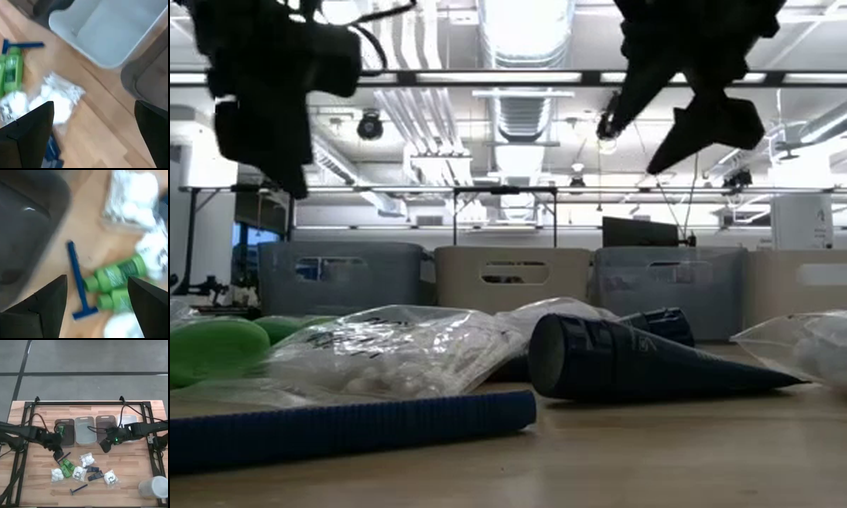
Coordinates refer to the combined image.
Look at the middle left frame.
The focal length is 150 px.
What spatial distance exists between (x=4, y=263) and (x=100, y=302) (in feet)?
0.467

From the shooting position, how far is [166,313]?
6.4 centimetres

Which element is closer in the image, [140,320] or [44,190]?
[140,320]

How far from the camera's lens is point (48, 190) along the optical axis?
0.211m

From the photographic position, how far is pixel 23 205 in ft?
0.679

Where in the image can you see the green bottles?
[118, 275]

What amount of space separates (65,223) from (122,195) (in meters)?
0.100

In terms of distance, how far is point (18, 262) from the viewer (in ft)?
0.666

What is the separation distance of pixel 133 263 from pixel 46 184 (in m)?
0.167

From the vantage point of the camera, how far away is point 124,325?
22.7 cm

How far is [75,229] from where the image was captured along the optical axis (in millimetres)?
230

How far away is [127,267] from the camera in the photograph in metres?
0.225

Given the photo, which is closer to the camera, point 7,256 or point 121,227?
point 7,256

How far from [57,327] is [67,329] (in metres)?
0.159

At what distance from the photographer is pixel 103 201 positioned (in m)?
0.246

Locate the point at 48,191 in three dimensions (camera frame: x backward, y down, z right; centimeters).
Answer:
(-21.1, -8.8, -4.9)

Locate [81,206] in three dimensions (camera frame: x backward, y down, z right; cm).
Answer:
(-23.4, -7.3, -0.3)

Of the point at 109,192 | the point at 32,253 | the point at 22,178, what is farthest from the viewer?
the point at 109,192
